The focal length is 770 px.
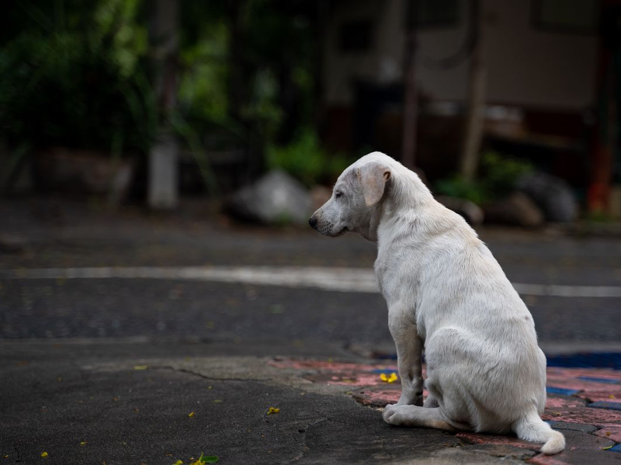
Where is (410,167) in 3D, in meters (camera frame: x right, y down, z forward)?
(1.70, -1.11, 13.11)

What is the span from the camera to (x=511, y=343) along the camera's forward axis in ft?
9.58

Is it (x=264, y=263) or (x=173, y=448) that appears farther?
(x=264, y=263)

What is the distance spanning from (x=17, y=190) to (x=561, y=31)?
42.2 feet

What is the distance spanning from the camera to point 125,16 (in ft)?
51.8

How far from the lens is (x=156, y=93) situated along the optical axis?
11.9 m

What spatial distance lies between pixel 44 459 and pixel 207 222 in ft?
28.1

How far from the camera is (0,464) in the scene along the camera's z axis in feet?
9.43

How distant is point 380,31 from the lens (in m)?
19.1

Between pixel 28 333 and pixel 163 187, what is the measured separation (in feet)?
22.0

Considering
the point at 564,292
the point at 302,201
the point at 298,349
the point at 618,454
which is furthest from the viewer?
the point at 302,201

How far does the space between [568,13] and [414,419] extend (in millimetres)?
16957

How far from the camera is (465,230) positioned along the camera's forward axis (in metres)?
3.24

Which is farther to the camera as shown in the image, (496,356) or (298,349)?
(298,349)

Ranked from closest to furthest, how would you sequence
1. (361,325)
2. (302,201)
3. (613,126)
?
(361,325) < (302,201) < (613,126)

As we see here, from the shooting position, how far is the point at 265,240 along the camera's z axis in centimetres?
1048

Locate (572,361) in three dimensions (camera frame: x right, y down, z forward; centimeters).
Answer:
(175, 86, 516)

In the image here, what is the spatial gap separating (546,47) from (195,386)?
16197mm

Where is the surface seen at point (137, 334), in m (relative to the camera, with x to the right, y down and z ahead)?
(-1.23, 0.73, 5.49)

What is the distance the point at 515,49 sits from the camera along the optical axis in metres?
17.8

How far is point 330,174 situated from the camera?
13.4 metres

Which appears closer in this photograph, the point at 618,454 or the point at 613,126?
the point at 618,454

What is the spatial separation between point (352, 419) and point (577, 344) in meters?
2.96
